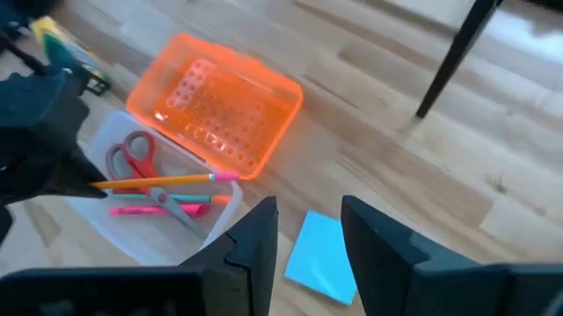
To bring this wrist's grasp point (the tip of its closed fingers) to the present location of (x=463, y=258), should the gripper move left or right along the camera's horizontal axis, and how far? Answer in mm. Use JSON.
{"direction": "right", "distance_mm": 28}

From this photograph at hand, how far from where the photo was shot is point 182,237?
0.348m

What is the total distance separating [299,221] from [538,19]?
0.384 m

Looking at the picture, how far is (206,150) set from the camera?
37.5cm

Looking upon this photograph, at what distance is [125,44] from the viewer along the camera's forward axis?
458 millimetres

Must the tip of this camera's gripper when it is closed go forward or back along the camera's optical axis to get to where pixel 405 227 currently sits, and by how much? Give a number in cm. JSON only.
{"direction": "back", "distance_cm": 3.2}

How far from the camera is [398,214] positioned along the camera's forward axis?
1.029 feet

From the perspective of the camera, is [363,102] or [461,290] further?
[363,102]

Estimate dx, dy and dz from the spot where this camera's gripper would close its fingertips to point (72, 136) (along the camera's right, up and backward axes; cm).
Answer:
(-17.4, 3.6, -10.7)

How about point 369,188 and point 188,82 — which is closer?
point 369,188

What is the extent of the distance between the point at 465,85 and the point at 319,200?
0.224 metres

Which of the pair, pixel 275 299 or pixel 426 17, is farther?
pixel 426 17

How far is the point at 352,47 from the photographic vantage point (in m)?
0.383

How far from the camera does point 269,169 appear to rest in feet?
1.165

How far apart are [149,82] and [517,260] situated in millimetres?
485

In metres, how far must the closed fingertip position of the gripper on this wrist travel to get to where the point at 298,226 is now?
0.228

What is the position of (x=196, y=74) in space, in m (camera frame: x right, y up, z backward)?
(-0.131, 0.123, -0.413)

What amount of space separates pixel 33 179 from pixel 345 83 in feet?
1.060

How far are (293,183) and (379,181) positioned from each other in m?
0.100

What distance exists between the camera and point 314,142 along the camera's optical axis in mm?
354

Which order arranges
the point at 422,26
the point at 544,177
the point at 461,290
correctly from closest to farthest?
the point at 461,290 < the point at 544,177 < the point at 422,26

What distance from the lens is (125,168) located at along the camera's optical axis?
0.378m

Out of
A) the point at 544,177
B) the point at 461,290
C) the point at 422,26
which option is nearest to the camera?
the point at 461,290

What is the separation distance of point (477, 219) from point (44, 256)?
1.741ft

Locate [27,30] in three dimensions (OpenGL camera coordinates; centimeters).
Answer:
(-46.1, 22.9, -50.3)

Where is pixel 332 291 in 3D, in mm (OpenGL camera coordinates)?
(48, -139, -296)

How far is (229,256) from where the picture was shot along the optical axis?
62 mm
